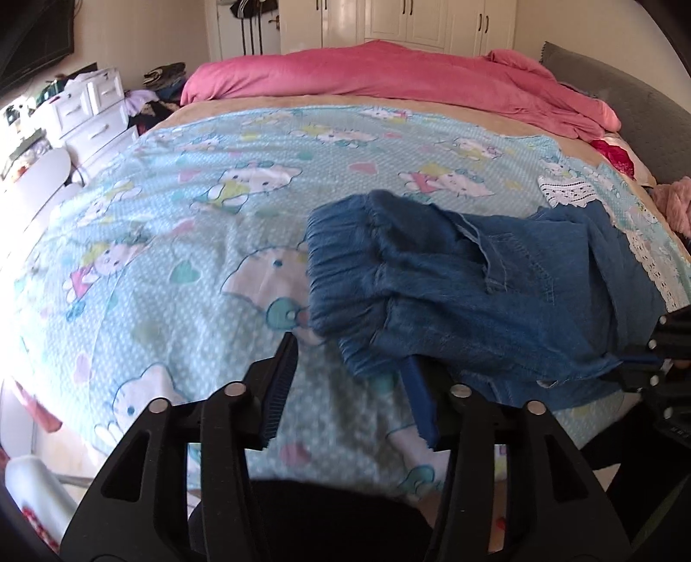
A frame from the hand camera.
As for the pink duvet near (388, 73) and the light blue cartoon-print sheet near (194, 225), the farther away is the pink duvet.
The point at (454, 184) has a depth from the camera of 0.294 m.
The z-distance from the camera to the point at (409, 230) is 0.137 m.
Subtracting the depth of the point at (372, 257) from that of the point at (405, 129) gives 0.280 m.
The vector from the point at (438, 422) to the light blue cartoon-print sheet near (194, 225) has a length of 0.255 m.
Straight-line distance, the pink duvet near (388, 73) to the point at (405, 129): 0.352 m.
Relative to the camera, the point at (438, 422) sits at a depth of 0.066 m.
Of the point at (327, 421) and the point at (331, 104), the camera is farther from the point at (331, 104).
